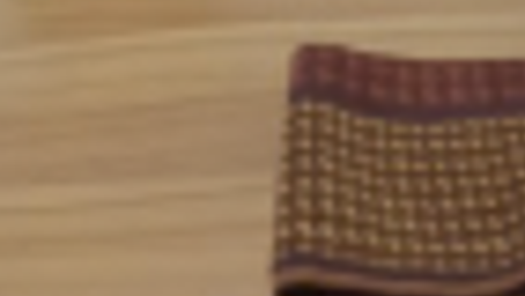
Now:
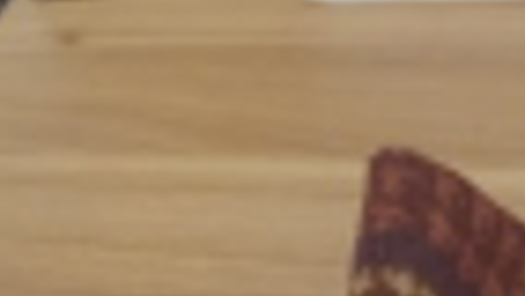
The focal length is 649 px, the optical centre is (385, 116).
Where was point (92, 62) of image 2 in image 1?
out of view
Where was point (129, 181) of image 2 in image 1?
[98, 52]
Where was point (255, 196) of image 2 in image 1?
[185, 49]
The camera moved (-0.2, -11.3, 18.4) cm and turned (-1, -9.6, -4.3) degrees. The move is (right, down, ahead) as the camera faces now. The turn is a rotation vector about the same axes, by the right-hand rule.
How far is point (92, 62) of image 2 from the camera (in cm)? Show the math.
Same point in image 1: out of view, so can't triangulate
Estimated depth ≈ 42.8 cm
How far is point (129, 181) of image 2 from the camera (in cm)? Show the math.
Same point in image 1: (98, 52)
Lens distortion: too large to triangulate
Estimated depth ≈ 34.6 cm
